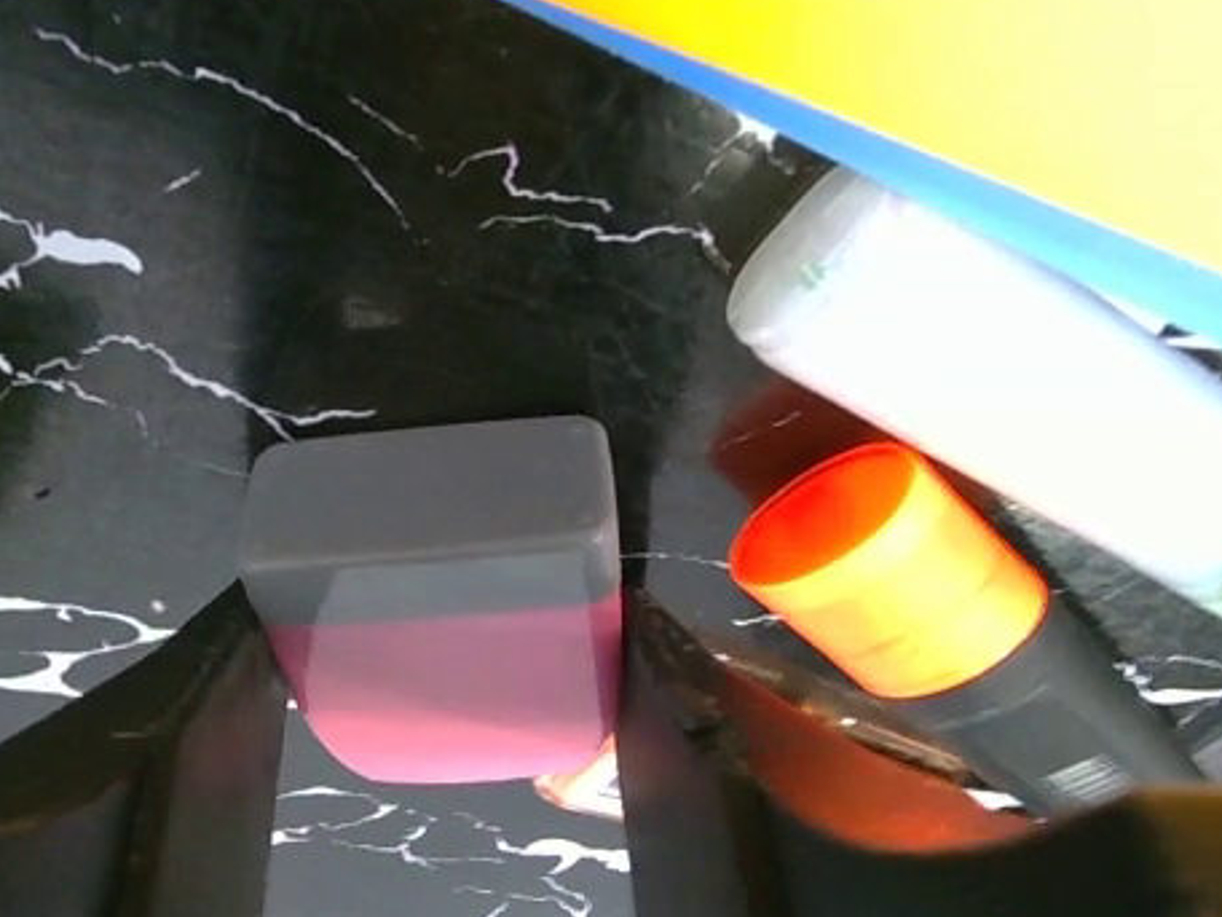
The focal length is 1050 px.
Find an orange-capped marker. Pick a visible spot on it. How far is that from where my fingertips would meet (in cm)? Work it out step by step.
Where the fingertips would meet: at (459, 599), depth ≈ 14.9 cm
Orange-capped marker: at (864, 553), depth ≈ 12.1 cm
Forward = object depth - fingertip depth = 12.1 - 14.9 = -2.8 cm
Right of the fingertips ≈ 4.7 cm
Down from the fingertips ≈ -0.9 cm
Distance = √(forward² + right² + down²) = √((-2.8)² + 4.7² + (-0.9)²) = 5.5 cm
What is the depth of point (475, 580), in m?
0.12
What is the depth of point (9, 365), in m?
0.12
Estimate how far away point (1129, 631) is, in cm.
15.5
